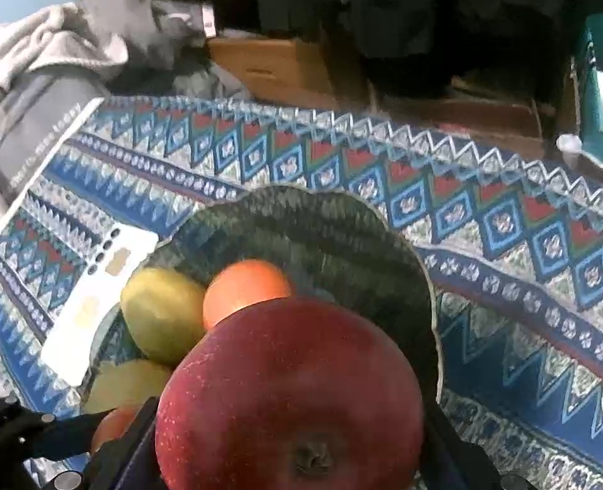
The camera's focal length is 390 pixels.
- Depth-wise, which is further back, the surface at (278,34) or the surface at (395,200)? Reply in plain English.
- Between the surface at (278,34) and the surface at (395,200), the one lying at greater depth is the surface at (278,34).
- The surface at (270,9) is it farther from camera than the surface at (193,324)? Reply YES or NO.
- YES
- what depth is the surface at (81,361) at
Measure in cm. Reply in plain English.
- In camera coordinates, the surface at (81,361) has a depth of 29.6 centimeters.
